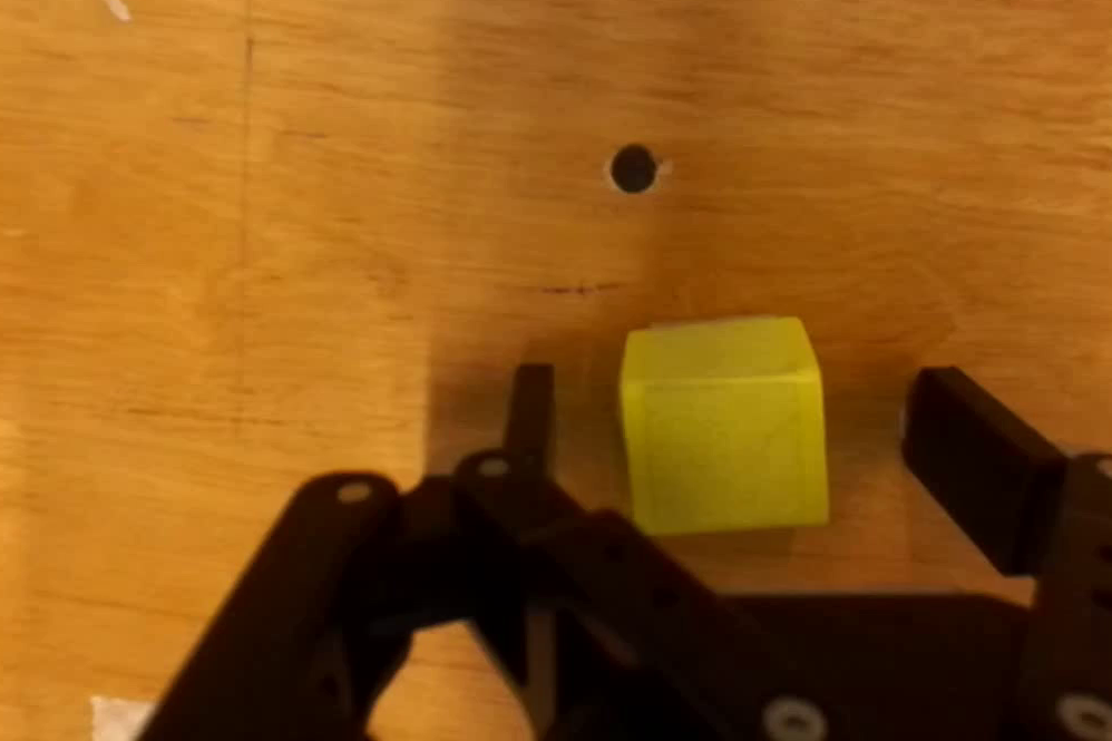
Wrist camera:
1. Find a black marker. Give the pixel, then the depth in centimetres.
I don't see the black marker anywhere in the frame.
